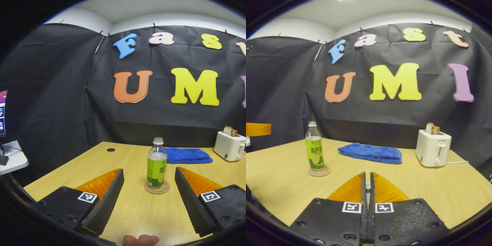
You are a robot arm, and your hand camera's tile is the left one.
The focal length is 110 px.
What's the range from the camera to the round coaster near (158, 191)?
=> 0.258 metres
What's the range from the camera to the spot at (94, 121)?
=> 0.820 metres
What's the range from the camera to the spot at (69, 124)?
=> 0.744 metres
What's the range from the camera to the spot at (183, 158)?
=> 0.427 metres
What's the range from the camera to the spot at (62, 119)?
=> 0.703 metres
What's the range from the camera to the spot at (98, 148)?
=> 0.660 metres
